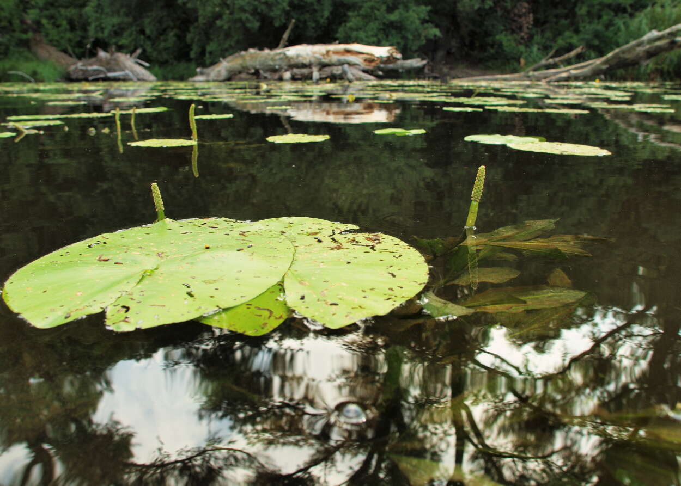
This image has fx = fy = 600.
Query: What's the camera depth reading for the underwater pondweed leaf at pixel (522,299)?
[1] 52.4cm
[2] 25.6cm
Result: [1]
Query: What's the camera depth reading for the pondweed flower spike at pixel (475,197)?
[1] 90.2cm
[2] 62.9cm
Result: [2]
Query: What's the camera depth reading for the spot at pixel (58,386)?
[1] 43.3cm
[2] 26.8cm
Result: [1]
Query: What's the camera depth reading for the distant lily pad at pixel (560,148)?
[1] 472.8cm
[2] 108.6cm
[3] 289.5cm
[4] 177.3cm
Result: [2]
Query: What's the camera depth reading for the floating leaf at pixel (347,271)?
[1] 33.0cm
[2] 88.8cm
[3] 54.2cm
[4] 145.6cm
Result: [3]
Query: What's the camera depth reading for the spot at pixel (279,377)?
[1] 44.5cm
[2] 23.6cm
[3] 84.1cm
Result: [1]
Query: What distance separates the spot at pixel (453,382) from the camera?
[1] 70.5cm
[2] 43.8cm
Result: [2]
